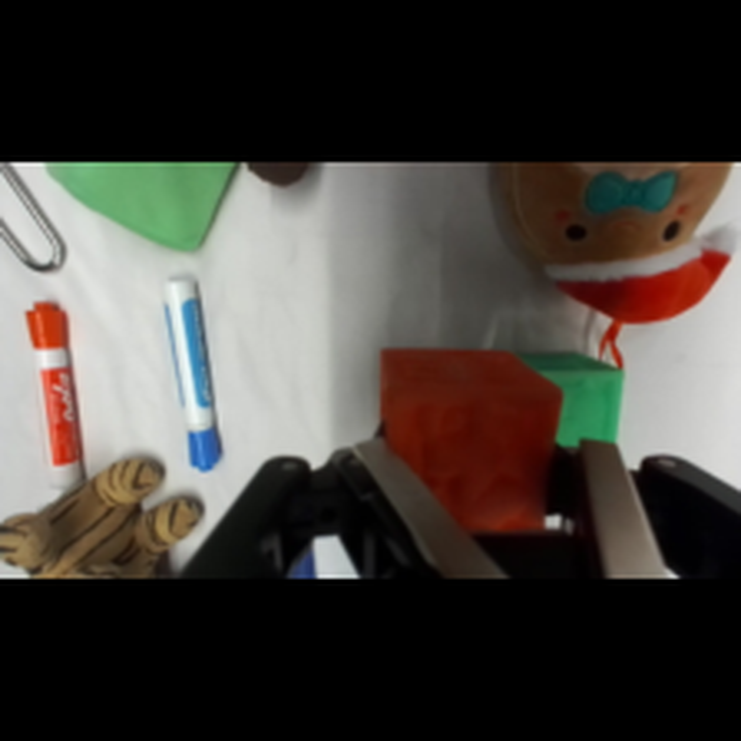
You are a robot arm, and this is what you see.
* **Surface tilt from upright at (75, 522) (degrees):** 20
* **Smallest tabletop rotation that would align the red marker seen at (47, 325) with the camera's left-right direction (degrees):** 88
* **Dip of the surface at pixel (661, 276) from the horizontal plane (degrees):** 23
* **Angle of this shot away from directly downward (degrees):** 11
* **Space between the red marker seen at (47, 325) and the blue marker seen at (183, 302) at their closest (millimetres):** 72
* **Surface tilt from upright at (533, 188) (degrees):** 32
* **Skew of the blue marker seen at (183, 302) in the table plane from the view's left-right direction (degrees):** 87
